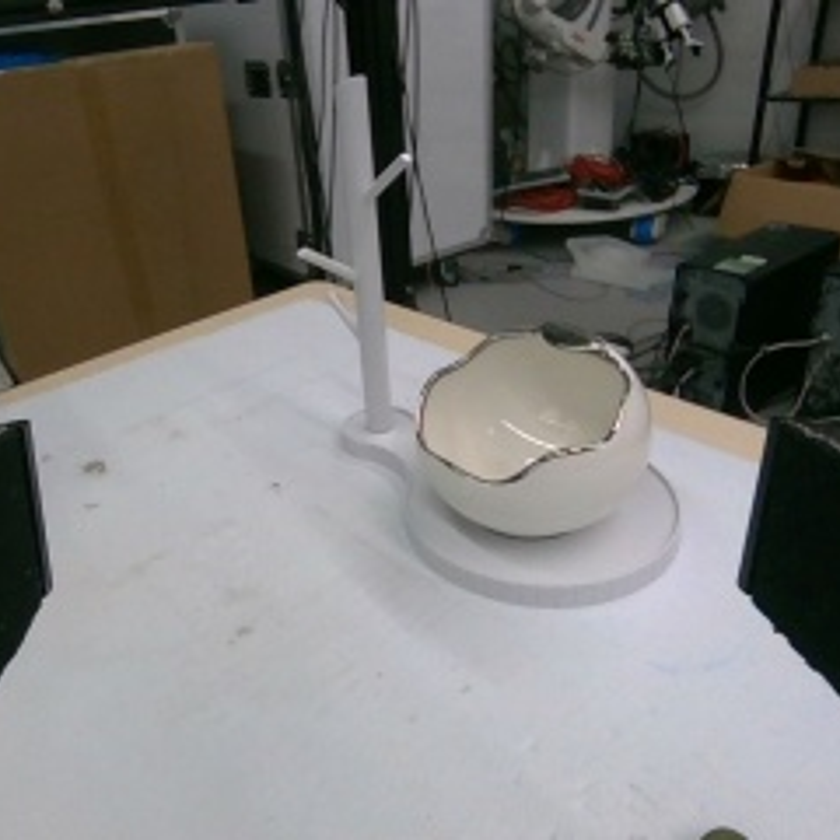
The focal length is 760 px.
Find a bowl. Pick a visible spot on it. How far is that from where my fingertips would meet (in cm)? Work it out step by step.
Where the fingertips would meet: pixel (370, 463), depth ≈ 11.2 cm
Bowl: pixel (537, 411), depth ≈ 47.5 cm
Ahead = object depth − fingertip depth = 47.5 − 11.2 = 36.3 cm
Right of the fingertips ≈ 13.3 cm
Down from the fingertips ≈ -1.1 cm
Distance = √(ahead² + right² + down²) = √(36.3² + 13.3² + (-1.1)²) = 38.7 cm
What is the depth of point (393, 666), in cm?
39.0
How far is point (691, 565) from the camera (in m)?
0.428
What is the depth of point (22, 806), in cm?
34.3
